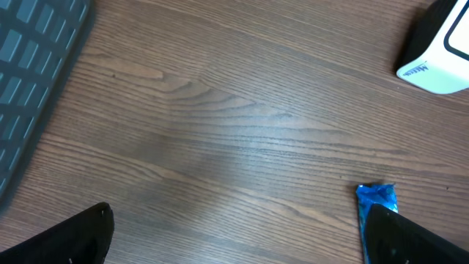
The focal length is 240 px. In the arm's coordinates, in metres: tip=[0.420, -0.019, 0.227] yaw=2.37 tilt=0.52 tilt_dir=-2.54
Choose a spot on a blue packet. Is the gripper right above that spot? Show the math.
Blue packet: pixel (378, 193)
Spot straight below the gripper: (214, 166)
Error right in the image: about 0.233 m
Error up in the image: about -0.037 m
Image right, in the arm's axes = (cos(yaw), sin(yaw)) = (cos(2.37), sin(2.37)) = (-0.717, 0.697)
Image up, in the arm's axes = (-sin(yaw), cos(yaw)) = (-0.697, -0.717)
Move = error right * image right + error up * image up = 0.233 * (-0.717, 0.697) + (-0.037) * (-0.697, -0.717) = (-0.141, 0.189) m
Target = tip + move = (0.420, -0.019) + (-0.141, 0.189) = (0.279, 0.170) m
Length of the move = sqrt((-0.141)^2 + 0.189^2) = 0.236 m
Lined up (within 0.02 m)? 0.236 >= 0.02, so no
